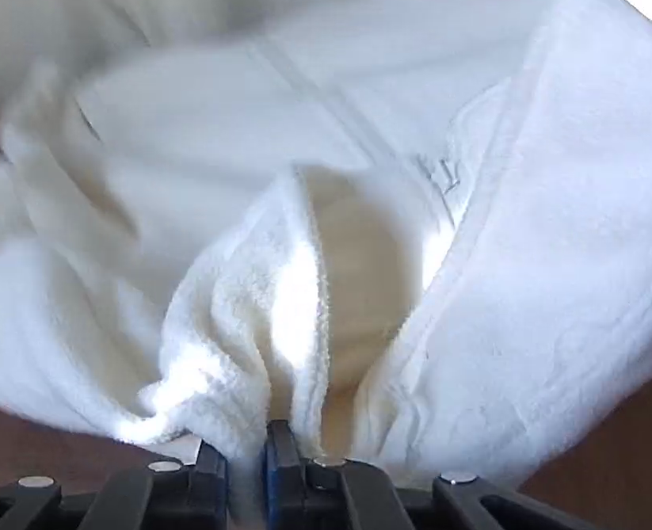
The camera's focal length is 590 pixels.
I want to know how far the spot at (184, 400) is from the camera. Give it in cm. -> 14
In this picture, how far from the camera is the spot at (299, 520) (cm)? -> 10
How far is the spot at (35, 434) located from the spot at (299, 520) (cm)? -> 20
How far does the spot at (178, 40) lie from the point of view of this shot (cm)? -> 73
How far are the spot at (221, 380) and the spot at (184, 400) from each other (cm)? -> 1
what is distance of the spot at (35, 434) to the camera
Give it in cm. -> 25
